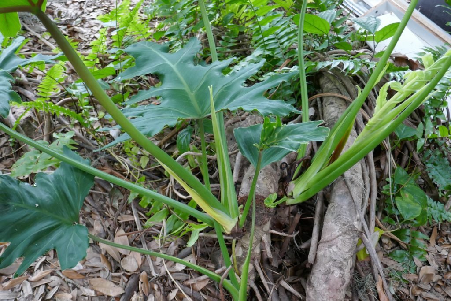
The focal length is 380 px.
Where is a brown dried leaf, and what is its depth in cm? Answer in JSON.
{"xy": [106, 287], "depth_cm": 82.7}
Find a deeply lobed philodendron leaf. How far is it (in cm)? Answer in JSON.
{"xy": [194, 88], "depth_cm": 78.7}
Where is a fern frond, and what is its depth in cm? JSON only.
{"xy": [55, 110], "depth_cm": 97.5}
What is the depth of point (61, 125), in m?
1.066
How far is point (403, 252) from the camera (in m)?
0.886
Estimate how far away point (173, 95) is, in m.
0.768
